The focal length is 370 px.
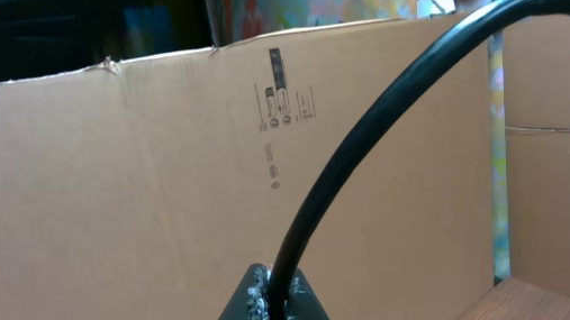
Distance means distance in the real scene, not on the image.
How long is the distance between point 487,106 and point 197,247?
2.559 ft

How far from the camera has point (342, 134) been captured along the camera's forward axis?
0.660m

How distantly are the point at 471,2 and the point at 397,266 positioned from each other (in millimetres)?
668

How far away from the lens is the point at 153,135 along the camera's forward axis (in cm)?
48.5

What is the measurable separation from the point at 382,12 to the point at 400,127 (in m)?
0.550

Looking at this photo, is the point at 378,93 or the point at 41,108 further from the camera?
the point at 378,93

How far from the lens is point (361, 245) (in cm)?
72.3

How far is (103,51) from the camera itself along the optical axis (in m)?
1.919

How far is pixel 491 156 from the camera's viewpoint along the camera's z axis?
961 millimetres

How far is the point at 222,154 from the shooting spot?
54.0 cm

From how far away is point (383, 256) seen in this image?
76.6 centimetres

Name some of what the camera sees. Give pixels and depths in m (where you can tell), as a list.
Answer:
- black cord (370,142)
- cardboard wall (88,210): 0.452 m

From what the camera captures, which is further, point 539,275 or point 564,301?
point 539,275

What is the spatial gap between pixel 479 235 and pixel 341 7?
2.762 feet

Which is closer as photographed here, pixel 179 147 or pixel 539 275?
pixel 179 147

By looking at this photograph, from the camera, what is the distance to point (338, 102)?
64.7cm

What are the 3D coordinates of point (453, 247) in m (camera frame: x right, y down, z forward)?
(0.415, 0.216, 0.904)

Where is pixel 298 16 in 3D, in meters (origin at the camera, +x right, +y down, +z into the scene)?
(0.052, -0.568, 1.432)
